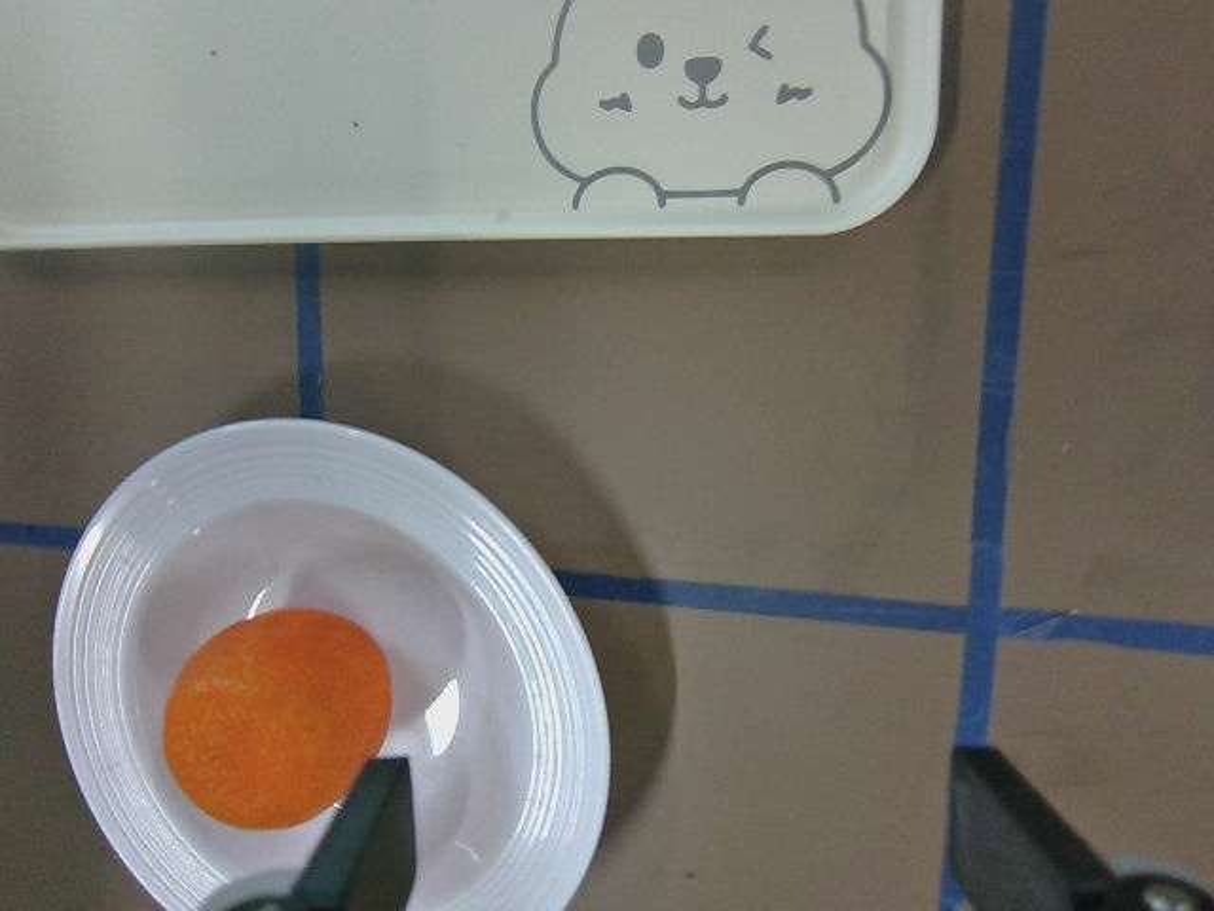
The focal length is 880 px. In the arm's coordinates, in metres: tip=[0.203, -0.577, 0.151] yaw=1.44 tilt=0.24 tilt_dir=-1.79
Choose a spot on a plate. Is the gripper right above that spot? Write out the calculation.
Plate: at (258, 517)
Where the gripper would land: (749, 580)
Gap right in the image: about -0.174 m
Gap up in the image: about 0.025 m
Image right, in the arm's axes = (cos(yaw), sin(yaw)) = (cos(1.44), sin(1.44)) = (0.130, 0.991)
Image up, in the arm's axes = (-sin(yaw), cos(yaw)) = (-0.991, 0.130)
Move = gap right * image right + gap up * image up = -0.174 * (0.130, 0.991) + 0.025 * (-0.991, 0.130) = (-0.047, -0.169) m
New position = tip + move = (0.203, -0.577) + (-0.047, -0.169) = (0.156, -0.746) m
Distance to move = sqrt((-0.047)^2 + (-0.169)^2) = 0.175 m
Lined up (within 0.02 m)? 0.175 >= 0.02, so no
